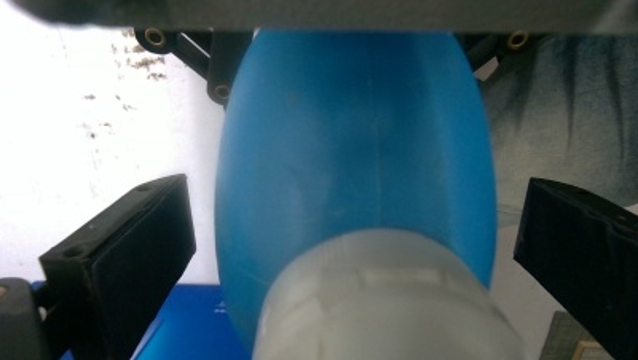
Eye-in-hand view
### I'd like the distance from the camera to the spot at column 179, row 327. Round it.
about 11 inches

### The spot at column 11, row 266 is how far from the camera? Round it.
about 13 inches

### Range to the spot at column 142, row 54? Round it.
about 10 inches

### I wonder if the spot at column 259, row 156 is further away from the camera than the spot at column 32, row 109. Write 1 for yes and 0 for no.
0

